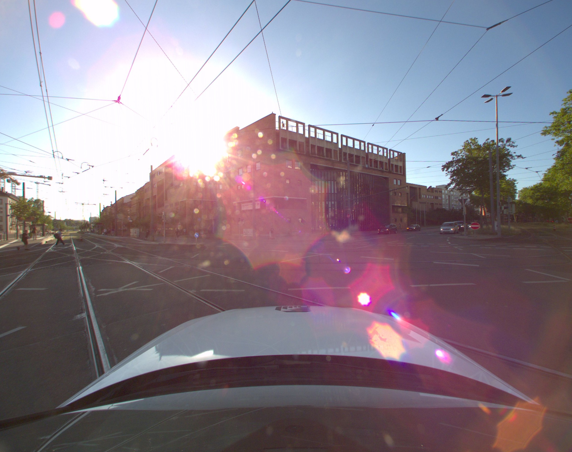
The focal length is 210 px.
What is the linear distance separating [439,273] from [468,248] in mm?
8180

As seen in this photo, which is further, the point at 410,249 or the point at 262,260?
the point at 410,249

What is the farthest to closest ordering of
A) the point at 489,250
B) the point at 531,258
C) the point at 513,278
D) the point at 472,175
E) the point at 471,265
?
the point at 472,175 > the point at 489,250 > the point at 531,258 > the point at 471,265 > the point at 513,278

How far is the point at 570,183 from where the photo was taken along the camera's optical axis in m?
38.6

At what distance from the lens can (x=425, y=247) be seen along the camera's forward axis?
44.3 ft

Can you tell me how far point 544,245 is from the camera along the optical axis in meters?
12.6

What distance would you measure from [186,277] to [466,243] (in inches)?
701

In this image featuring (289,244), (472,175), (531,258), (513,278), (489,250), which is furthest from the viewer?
(472,175)

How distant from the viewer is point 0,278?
7.12 meters

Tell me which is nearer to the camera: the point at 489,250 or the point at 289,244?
the point at 489,250

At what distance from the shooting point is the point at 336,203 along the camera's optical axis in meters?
44.6

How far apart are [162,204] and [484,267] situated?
79517mm

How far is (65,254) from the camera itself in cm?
1462

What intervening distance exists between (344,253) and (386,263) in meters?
3.30

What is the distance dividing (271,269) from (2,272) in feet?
34.9

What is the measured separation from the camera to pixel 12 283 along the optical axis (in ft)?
20.6

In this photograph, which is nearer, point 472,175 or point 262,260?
point 262,260

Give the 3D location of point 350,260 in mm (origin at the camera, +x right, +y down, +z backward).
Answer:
(2619, 1521, -9219)

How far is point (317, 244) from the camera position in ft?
59.6

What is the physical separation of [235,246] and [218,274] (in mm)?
10630

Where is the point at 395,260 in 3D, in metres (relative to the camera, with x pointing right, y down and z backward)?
(4.31, 1.46, -8.74)

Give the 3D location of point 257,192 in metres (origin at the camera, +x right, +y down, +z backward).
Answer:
(-5.65, -5.68, -37.72)

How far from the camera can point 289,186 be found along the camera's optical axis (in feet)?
120
